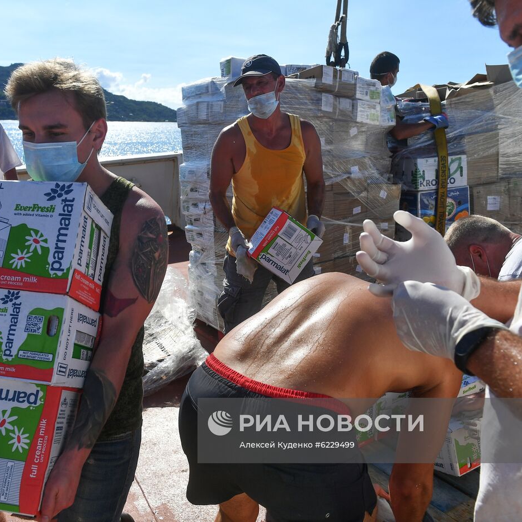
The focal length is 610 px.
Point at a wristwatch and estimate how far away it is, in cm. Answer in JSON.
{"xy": [470, 346], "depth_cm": 70.7}
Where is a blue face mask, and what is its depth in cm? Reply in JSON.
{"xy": [54, 160], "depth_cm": 108.1}
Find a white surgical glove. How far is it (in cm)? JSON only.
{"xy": [412, 258], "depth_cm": 91.7}
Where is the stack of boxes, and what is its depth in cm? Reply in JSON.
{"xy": [17, 343], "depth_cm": 87.7}
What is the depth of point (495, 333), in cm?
69.1
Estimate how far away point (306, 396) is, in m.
1.02
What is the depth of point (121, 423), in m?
1.04
